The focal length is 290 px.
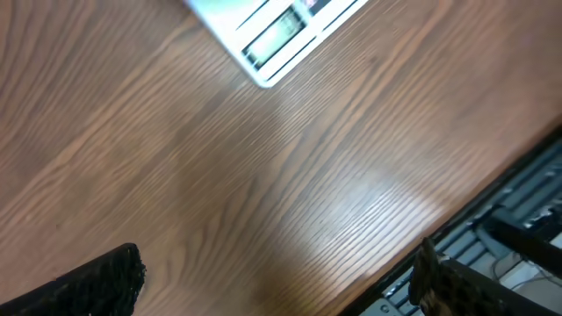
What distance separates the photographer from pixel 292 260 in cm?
34.7

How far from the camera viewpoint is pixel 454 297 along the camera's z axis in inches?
2.95

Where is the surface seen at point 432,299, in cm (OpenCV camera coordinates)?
(4.5, 4.3, 8.5)

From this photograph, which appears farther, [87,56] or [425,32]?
[425,32]

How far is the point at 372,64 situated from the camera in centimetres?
30.5

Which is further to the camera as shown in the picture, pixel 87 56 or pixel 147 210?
pixel 147 210

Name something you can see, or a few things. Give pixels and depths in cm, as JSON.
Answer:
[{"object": "scale", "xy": [273, 31], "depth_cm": 27.3}]

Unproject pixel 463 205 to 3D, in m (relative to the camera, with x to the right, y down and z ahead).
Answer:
(0.224, 0.059, 0.351)

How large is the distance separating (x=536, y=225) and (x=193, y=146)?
41.7 cm

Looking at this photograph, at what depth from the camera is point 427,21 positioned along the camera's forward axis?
0.985 feet

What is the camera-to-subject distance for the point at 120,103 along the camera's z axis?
0.959 ft

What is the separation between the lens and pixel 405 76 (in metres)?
0.31

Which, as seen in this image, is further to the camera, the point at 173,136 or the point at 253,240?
the point at 253,240

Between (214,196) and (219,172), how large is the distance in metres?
0.03

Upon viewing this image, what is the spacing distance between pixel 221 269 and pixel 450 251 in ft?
0.91

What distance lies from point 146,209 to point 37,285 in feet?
0.52

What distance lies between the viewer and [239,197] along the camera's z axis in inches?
12.75

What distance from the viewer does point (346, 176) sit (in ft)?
1.08
